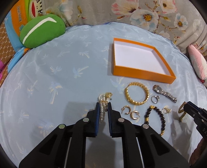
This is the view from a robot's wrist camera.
camera depth of the pale blue palm-print sheet seen at 64,77:
0.186 m.
camera depth of the spot at 132,79:
0.195 m.
camera depth of the empty orange box seen at 142,76:
0.189 m.
camera depth of the silver watch seen at 164,94:
0.167 m.
camera depth of the spot at 82,39:
0.343 m.
camera depth of the spot at 133,72:
0.181 m.
depth at the spot at 106,106:
0.126 m.
